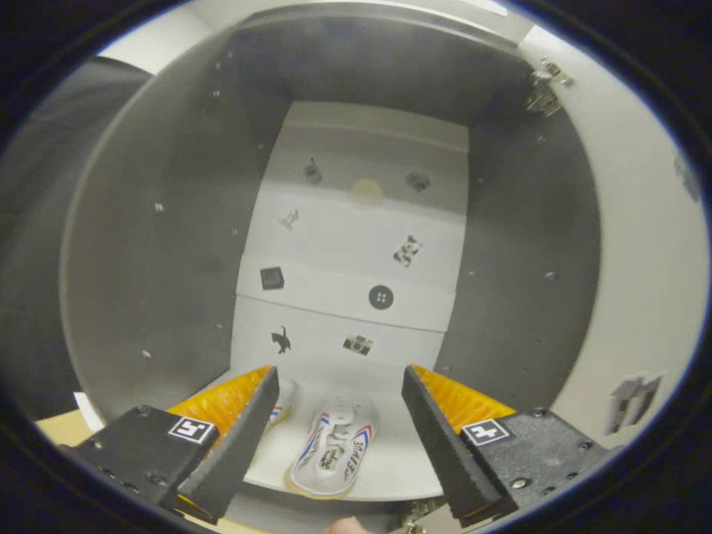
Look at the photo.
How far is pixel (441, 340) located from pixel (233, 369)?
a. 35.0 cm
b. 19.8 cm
a. 35.0 cm
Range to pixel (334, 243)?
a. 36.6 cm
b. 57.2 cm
a. 36.6 cm
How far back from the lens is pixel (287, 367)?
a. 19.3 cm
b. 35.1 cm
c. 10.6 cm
b. 35.1 cm
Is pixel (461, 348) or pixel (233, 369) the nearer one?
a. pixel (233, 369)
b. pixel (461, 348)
b. pixel (461, 348)
